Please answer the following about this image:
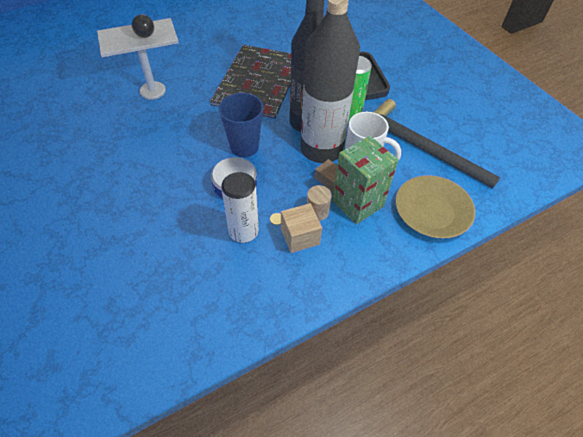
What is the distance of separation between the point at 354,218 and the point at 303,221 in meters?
0.11

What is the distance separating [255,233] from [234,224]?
0.176 ft

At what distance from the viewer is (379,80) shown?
1.05 metres

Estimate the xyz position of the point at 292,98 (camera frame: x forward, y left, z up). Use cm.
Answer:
(90.0, -0.2, 23.7)

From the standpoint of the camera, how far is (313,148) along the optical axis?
87.7 centimetres

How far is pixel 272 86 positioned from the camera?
1020 mm

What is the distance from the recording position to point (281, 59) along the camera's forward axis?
1.08 metres

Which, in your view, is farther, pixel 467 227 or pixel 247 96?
pixel 247 96

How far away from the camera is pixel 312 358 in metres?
1.30

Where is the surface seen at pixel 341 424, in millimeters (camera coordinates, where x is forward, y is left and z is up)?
(1199, -132, -544)

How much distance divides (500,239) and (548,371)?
1.453ft

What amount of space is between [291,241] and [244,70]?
49.7 centimetres

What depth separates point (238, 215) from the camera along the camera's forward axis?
0.72 meters

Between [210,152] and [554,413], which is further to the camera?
[554,413]

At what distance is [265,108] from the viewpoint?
979 millimetres

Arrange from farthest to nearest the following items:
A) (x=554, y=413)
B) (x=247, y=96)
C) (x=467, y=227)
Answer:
1. (x=554, y=413)
2. (x=247, y=96)
3. (x=467, y=227)

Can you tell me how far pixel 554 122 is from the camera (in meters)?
0.98

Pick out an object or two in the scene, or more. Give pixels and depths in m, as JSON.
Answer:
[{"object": "bottle", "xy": [329, 83], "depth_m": 0.745}, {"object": "box", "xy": [363, 178], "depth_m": 0.725}, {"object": "ball", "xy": [142, 26], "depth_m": 0.863}, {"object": "cup", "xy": [241, 131], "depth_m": 0.836}]
